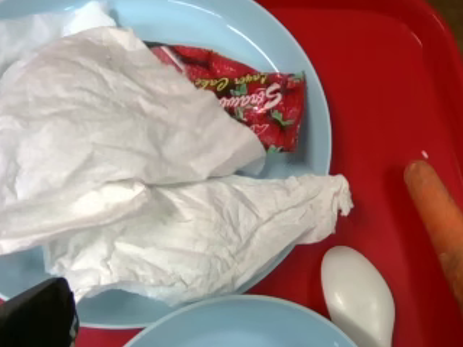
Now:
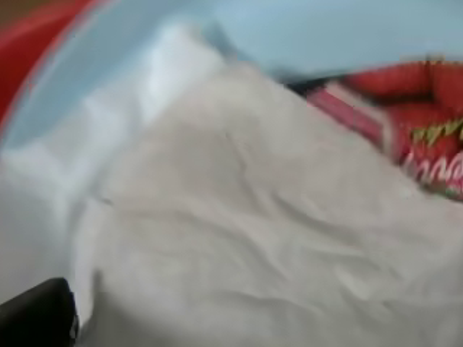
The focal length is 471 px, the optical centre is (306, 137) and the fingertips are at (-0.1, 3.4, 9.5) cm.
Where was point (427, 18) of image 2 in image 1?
[219, 36]
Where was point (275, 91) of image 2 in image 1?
[137, 40]
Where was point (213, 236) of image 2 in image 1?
[88, 71]
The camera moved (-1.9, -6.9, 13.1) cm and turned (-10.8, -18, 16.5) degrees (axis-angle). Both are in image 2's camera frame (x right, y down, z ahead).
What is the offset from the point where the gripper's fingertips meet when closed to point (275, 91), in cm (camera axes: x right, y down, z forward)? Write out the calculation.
Same point in image 1: (137, 40)
Lens distortion: small
With the camera's turn undone = (137, 40) rotated by (10.8, 18, -16.5) degrees = (254, -15)
Shift in y = -15 - 91 = -106 px
Pixels from centre = -15 - 137 = -152 px
Depth = (focal length * move down - pixels from centre * move ahead) / shift = (471 * (-6.9) - (-152) * 13.1) / (-106) = (-3249.9 - (-1991.2)) / (-106) = -1258.7 / (-106) = 11.9 cm
Right of the camera = (x - centre x) * depth / focal length = (275 - 306) * 11.9 / 471 = -0.8 cm
Down from the camera = (y - centre y) * depth / focal length = (91 - 137) * 11.9 / 471 = -1.2 cm
From the fingertips = (right, down, depth) - fingertips = (-0.8, -1.2, 11.9) - (-0.1, 3.4, 9.5) = (-0.7, -4.6, 2.4) cm
Between the fingers? no
